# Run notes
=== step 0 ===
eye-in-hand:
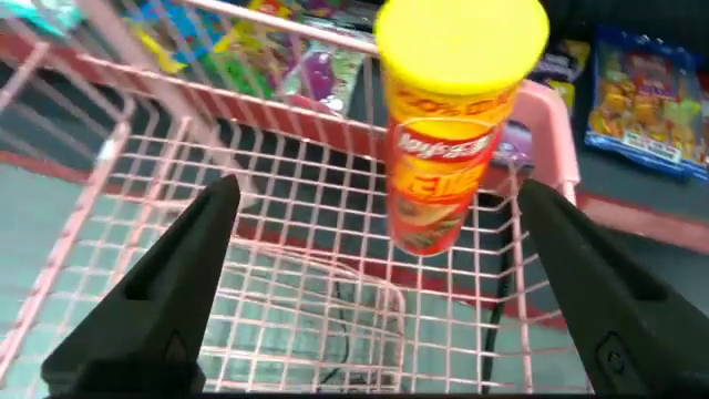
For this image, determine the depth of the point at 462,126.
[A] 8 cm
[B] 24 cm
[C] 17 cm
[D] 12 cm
C
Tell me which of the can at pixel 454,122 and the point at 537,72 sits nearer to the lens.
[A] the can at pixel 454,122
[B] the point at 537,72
A
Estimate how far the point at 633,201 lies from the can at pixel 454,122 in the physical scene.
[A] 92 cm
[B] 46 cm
B
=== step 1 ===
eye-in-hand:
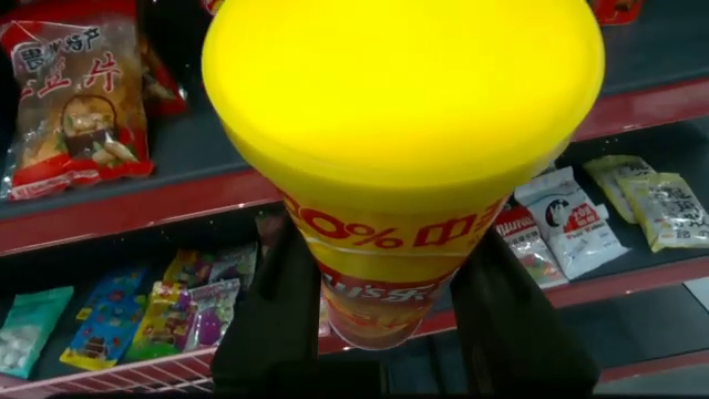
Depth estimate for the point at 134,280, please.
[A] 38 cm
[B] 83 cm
B
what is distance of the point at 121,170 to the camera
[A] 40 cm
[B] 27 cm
A
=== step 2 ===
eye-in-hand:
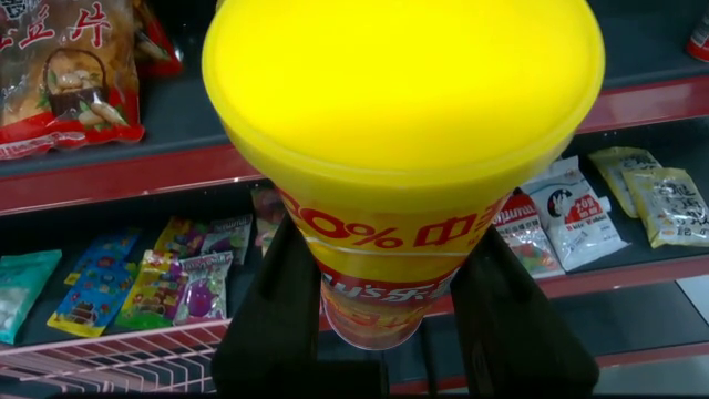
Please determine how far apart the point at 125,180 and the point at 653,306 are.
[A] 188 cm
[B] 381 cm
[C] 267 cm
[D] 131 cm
D
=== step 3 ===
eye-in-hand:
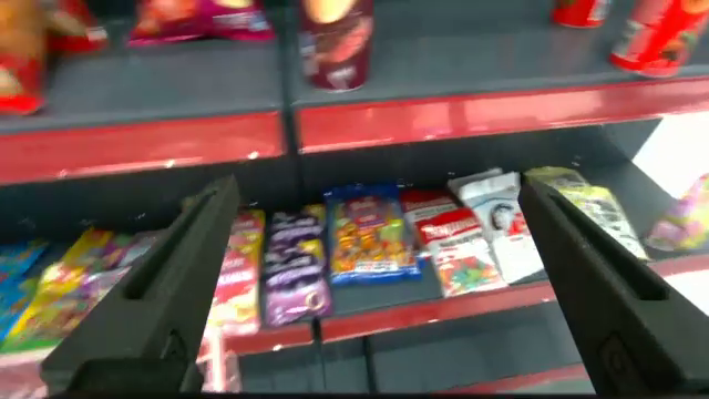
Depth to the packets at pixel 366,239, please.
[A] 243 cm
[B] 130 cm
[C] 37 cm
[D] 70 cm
D
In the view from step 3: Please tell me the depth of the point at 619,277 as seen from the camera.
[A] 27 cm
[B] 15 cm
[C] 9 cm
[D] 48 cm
C
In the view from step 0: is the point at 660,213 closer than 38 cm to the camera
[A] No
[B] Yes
A
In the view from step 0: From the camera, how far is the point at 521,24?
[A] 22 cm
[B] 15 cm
B
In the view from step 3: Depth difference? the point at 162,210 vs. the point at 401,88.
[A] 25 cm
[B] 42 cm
B
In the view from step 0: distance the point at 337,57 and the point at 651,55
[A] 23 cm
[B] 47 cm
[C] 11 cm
B
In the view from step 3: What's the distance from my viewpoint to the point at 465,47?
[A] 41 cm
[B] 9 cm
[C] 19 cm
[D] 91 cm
A
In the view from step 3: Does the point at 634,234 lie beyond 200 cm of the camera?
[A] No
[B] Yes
A
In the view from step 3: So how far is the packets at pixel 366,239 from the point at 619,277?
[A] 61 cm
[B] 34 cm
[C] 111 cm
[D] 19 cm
A
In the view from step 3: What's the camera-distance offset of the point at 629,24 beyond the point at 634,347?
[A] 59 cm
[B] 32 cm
B
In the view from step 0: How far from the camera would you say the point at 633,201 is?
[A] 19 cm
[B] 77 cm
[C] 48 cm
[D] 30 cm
C
